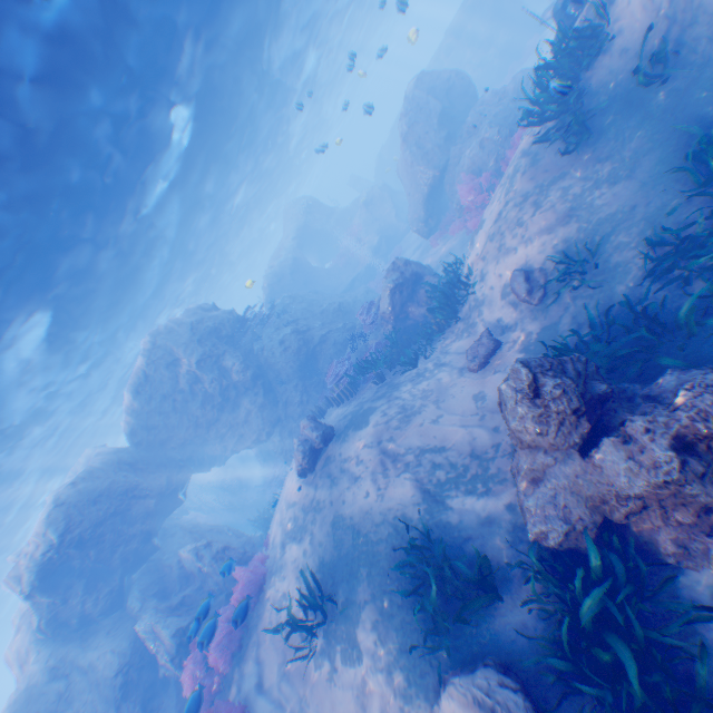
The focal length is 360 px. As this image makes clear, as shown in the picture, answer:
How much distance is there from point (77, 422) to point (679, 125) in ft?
101

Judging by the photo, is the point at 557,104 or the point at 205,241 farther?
the point at 205,241

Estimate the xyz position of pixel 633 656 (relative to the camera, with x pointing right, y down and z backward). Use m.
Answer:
(3.22, 3.50, -4.15)

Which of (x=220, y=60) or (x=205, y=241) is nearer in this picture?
(x=220, y=60)

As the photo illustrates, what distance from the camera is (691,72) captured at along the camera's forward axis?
705 centimetres

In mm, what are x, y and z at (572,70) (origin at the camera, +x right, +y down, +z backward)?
(5461, -7239, -9031)

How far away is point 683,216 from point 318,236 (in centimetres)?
3070

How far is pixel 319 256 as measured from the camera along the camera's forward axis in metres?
36.5

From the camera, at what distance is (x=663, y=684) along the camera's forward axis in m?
3.82

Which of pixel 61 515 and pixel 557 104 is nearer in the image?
pixel 557 104

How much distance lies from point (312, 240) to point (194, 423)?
23.0 metres

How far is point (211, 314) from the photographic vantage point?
1820 cm

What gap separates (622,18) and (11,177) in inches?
580

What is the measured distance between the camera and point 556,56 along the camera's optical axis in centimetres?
914

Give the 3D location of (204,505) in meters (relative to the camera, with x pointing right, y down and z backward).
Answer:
(-11.22, 10.98, -26.31)

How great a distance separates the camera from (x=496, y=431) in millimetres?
7758

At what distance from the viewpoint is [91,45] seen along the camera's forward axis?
28.6 ft

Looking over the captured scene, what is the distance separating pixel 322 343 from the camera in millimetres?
18188

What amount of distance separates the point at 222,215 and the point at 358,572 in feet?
86.3

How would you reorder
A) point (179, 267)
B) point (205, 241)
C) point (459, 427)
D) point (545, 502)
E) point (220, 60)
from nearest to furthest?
point (545, 502)
point (459, 427)
point (220, 60)
point (179, 267)
point (205, 241)

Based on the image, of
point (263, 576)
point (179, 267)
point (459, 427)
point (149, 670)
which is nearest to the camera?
point (459, 427)

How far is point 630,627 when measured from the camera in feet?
13.6

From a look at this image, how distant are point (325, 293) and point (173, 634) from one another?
69.1 feet
